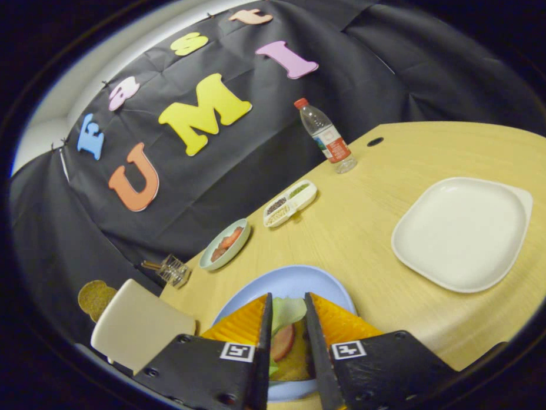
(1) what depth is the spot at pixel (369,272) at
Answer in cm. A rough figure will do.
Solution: Somewhere near 18 cm.
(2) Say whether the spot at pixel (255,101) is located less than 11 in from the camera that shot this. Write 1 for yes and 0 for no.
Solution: 0
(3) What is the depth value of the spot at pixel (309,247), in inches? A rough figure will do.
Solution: 12 in.
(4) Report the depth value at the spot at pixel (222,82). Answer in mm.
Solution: Around 641 mm.
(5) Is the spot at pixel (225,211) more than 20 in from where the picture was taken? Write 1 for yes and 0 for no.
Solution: 1
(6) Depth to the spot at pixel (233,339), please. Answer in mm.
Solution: It's roughly 74 mm from the lens.
